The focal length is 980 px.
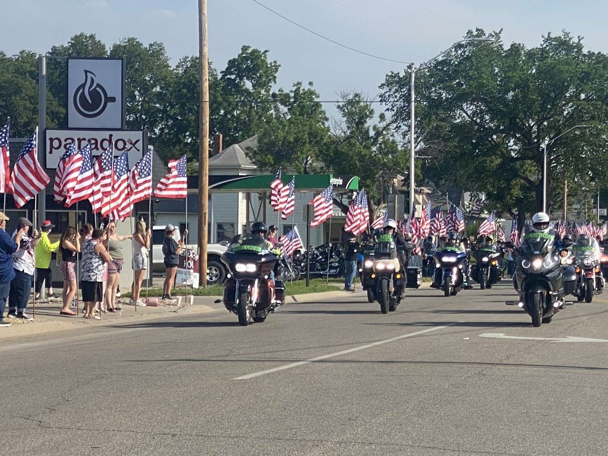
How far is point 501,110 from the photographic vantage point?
62.0m

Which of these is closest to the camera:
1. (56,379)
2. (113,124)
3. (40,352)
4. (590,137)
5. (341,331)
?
(56,379)

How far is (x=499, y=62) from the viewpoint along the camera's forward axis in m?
64.5

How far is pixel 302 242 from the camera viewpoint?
196 ft

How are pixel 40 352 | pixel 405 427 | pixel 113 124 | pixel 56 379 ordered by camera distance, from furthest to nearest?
1. pixel 113 124
2. pixel 40 352
3. pixel 56 379
4. pixel 405 427

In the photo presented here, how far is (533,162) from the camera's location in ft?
223

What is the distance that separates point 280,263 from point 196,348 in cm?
416

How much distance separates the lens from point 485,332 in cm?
1537

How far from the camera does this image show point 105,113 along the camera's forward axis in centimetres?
2366

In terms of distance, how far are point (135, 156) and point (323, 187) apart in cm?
1172

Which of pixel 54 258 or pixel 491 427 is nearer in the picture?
pixel 491 427

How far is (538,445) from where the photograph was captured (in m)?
7.15

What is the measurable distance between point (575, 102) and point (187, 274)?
43.3 m

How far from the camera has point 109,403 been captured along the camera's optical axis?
28.6 ft

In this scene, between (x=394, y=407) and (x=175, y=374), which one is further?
(x=175, y=374)

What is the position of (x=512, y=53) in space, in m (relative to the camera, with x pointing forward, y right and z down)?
(65.38, 13.85, -11.62)

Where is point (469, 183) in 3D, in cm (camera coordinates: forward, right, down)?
(6549, 1103, -294)

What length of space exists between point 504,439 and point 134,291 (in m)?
13.8

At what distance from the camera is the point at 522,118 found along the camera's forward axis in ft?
205

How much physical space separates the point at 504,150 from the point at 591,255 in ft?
136

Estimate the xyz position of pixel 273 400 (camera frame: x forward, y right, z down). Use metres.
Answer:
(8.85, -0.28, 1.56)

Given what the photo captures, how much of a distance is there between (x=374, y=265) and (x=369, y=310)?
1.48m
